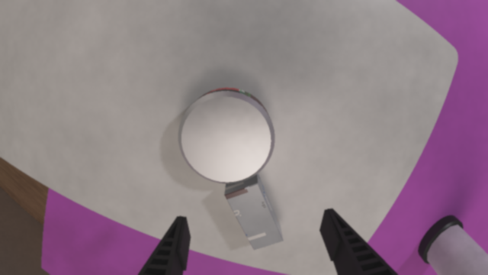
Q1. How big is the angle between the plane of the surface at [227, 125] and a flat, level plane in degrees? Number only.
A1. 0

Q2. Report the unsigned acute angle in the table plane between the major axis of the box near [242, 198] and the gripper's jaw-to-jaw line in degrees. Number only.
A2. 69

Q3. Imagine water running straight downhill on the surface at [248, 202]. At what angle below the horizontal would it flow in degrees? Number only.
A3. 0

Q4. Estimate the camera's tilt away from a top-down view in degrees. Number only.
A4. 18

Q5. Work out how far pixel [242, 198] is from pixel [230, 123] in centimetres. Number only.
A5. 7.5

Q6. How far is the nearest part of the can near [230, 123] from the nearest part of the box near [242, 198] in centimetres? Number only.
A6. 0.6

